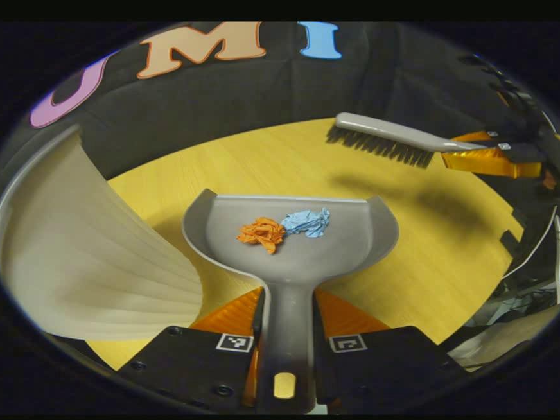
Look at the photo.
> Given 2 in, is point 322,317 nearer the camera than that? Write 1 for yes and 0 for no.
0
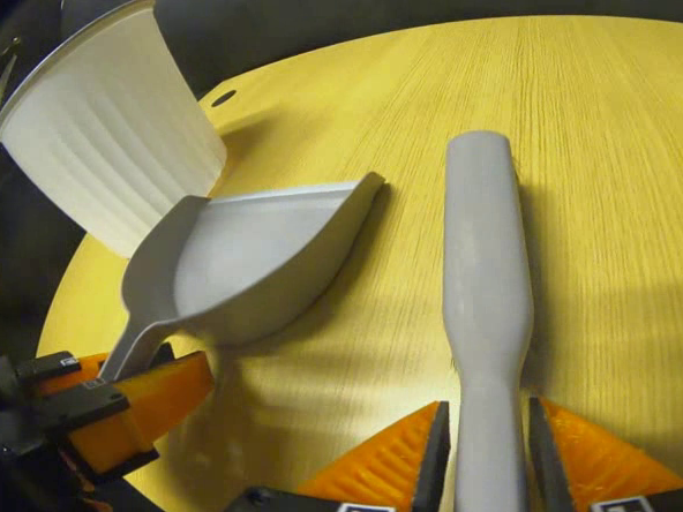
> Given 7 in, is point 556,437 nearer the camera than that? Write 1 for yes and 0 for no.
1
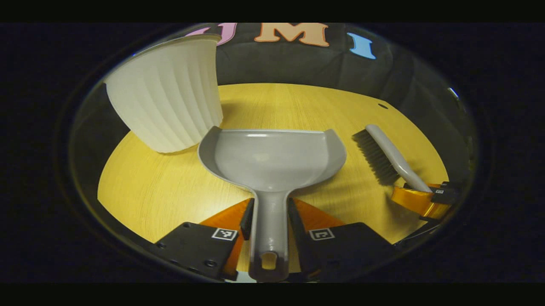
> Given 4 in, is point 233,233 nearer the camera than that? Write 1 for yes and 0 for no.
1
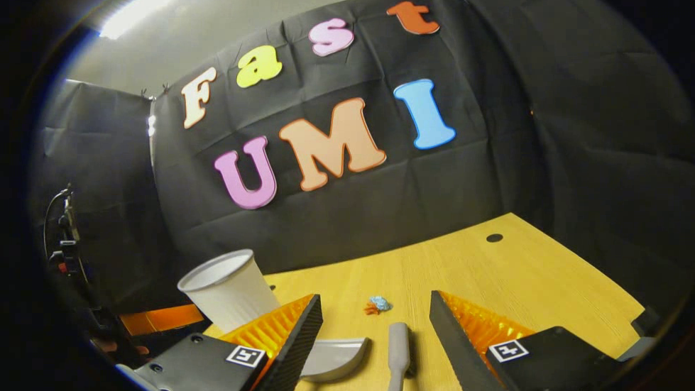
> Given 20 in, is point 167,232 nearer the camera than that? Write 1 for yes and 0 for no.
0
